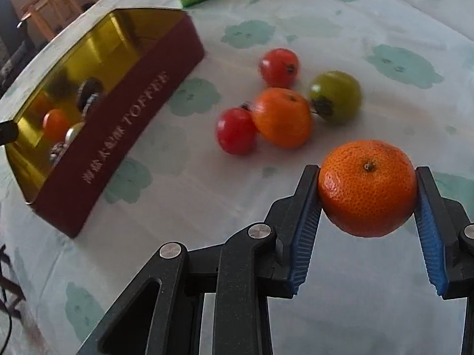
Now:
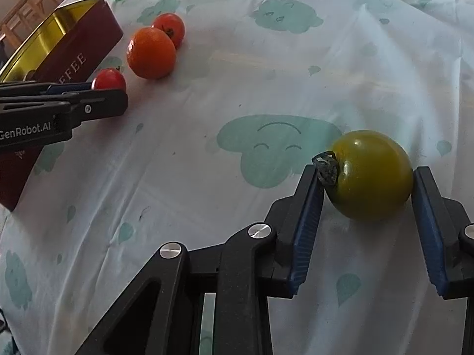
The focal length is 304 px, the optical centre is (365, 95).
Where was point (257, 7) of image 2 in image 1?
[371, 51]
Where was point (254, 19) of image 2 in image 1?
[373, 66]
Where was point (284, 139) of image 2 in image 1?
hidden
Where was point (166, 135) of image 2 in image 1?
hidden
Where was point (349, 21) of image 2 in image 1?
[467, 81]
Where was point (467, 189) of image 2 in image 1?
out of view
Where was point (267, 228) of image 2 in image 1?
on the gripper
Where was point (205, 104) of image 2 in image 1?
hidden
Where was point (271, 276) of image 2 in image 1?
on the gripper
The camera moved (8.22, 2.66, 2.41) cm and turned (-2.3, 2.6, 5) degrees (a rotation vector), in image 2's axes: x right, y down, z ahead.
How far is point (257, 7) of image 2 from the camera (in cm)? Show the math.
Same point in image 1: (371, 51)
Lens distortion: too large to triangulate
Estimated depth ≈ 24.0 cm
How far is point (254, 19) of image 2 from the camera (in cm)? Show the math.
Same point in image 1: (373, 66)
Lens distortion: too large to triangulate
Estimated depth ≈ 22.8 cm
